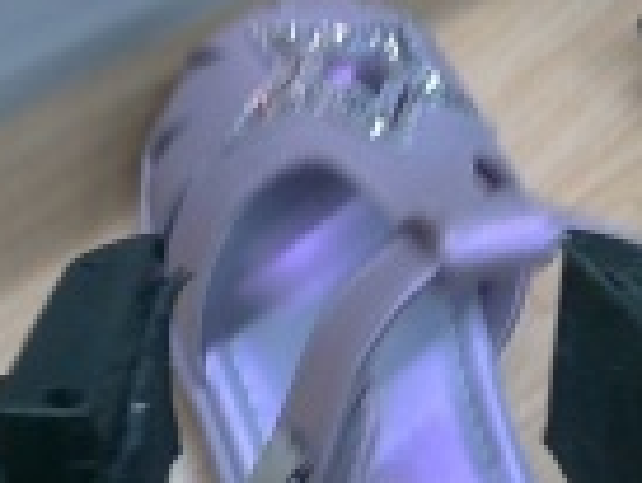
Depth to the spot at pixel <625, 11>, please. Give it in millimeters.
Roughly 289 mm
Who's farther from the camera here, the spot at pixel <508, 11> or the spot at pixel <25, 424>?
The spot at pixel <508, 11>
Along the viewing direction, how far away is the spot at pixel <616, 86> in millimeters?
Roughly 268 mm
Using depth, how far is the spot at pixel <114, 152> from the spot at pixel <470, 7> in millimeters?
Roughly 110 mm
Would you say the spot at pixel <114, 152> or the spot at pixel <30, 461> is farther from the camera?
The spot at pixel <114, 152>
